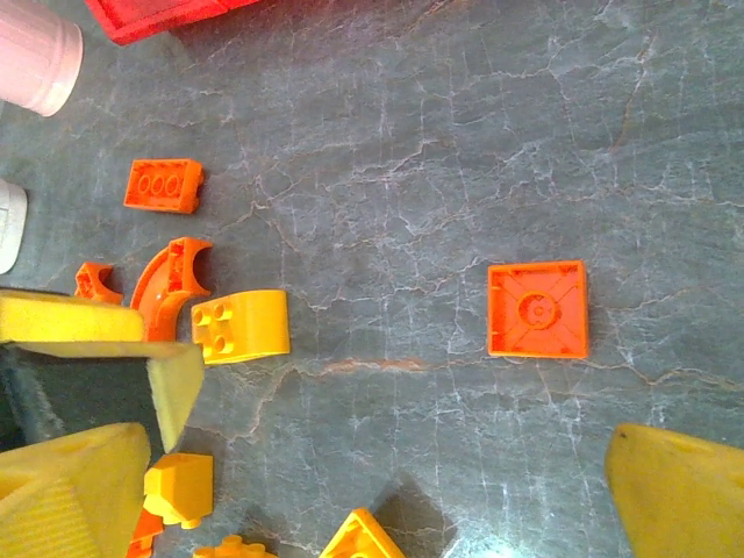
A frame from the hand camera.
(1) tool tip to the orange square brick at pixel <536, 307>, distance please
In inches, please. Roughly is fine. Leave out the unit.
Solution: 3
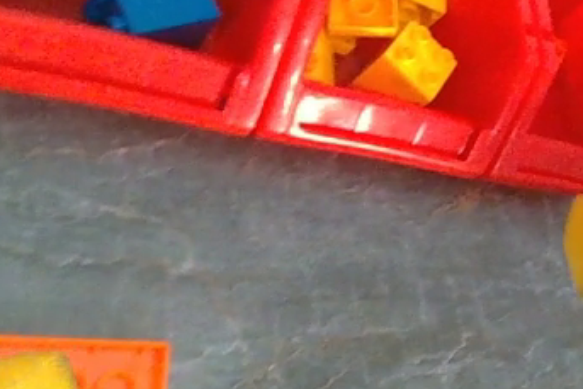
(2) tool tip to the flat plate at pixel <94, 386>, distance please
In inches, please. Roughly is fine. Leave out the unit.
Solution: 7
